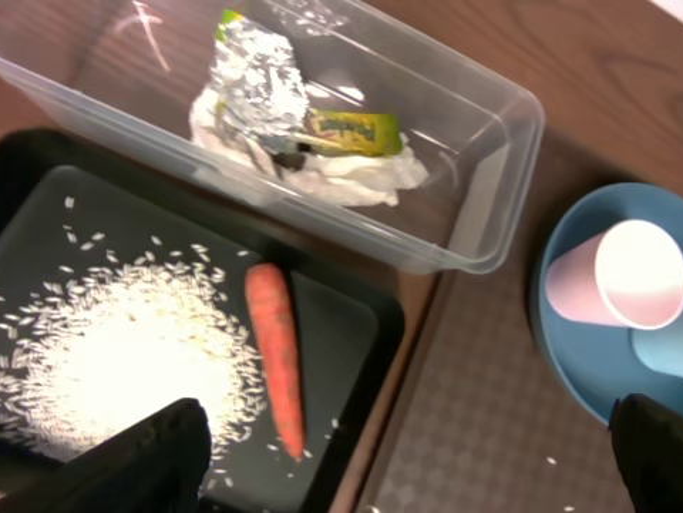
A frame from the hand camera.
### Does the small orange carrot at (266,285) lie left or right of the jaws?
Pretty sure it's left.

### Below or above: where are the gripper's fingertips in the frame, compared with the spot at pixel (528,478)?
In the frame, the gripper's fingertips are above the spot at pixel (528,478).

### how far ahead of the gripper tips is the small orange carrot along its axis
196 millimetres.

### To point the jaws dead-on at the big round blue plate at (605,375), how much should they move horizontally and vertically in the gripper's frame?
You'd move 168 millimetres right and 190 millimetres down.

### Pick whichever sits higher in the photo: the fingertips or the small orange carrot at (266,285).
In the photo, the small orange carrot at (266,285) appears higher than the fingertips.

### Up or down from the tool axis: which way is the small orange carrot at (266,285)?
Go down.

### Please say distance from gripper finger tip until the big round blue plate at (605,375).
Around 347 millimetres, I'd say.

